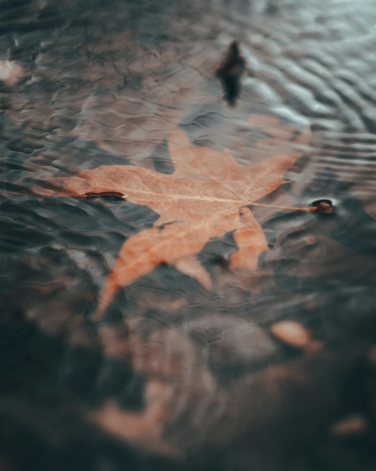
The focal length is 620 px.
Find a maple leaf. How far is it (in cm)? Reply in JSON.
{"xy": [182, 208], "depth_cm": 32.3}
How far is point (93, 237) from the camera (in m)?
0.31
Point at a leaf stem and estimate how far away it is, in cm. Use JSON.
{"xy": [283, 207], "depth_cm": 32.6}
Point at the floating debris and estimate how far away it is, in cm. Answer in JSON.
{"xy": [231, 73], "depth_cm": 40.1}
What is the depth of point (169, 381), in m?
0.27
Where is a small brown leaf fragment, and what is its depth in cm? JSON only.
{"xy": [291, 334], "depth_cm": 28.3}
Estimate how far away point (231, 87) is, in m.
0.39
